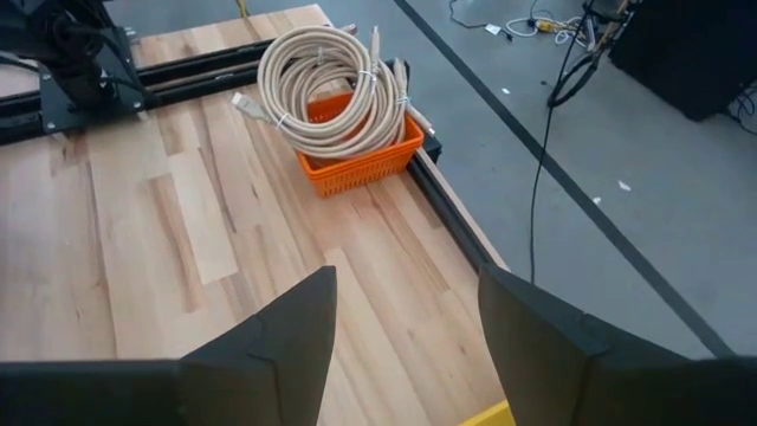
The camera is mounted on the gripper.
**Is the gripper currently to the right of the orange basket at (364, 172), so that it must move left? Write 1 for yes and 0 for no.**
1

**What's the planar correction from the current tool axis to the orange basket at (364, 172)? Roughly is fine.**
Left: 3 cm; down: 6 cm.

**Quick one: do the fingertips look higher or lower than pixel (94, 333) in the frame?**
Higher.

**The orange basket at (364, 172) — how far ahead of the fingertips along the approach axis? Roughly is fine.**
37 cm.

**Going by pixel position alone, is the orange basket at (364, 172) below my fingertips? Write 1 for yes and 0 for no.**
0.

